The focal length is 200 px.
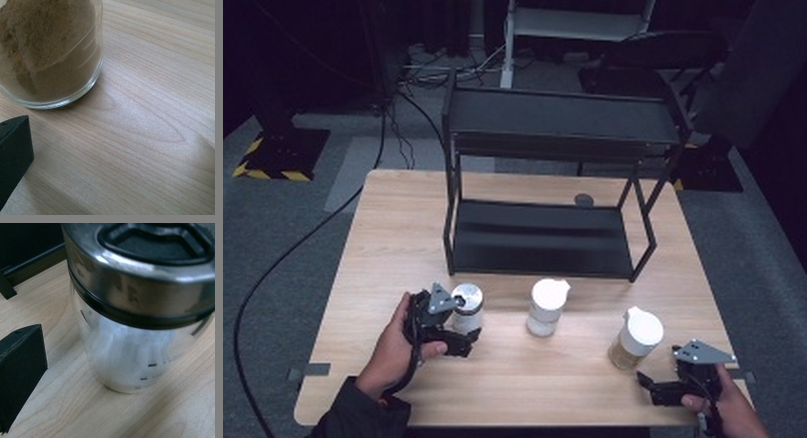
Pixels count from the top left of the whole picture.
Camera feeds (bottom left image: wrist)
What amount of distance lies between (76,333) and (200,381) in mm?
99

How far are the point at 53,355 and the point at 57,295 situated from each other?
0.053 meters

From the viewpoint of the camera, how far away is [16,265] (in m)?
0.175

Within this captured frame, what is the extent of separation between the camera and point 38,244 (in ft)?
0.620

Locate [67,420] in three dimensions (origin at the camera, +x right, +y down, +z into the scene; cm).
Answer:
(-2.5, 5.8, 12.7)

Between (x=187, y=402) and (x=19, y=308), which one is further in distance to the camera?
(x=19, y=308)

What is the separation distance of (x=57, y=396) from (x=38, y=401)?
0.013 m

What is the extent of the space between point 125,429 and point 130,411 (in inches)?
0.44

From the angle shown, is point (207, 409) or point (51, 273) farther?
point (51, 273)

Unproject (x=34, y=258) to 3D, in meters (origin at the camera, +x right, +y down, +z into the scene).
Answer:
(-0.065, -0.065, 0.178)

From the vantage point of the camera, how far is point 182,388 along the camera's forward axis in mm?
134

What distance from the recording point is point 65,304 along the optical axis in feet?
0.544

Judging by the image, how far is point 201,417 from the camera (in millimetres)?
126

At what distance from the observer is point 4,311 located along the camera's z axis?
16.2 cm

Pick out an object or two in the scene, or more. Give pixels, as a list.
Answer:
- steel-lidded jar (145, 313)

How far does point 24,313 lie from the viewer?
0.161m

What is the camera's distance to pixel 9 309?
163 millimetres

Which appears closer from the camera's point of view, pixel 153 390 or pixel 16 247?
pixel 153 390
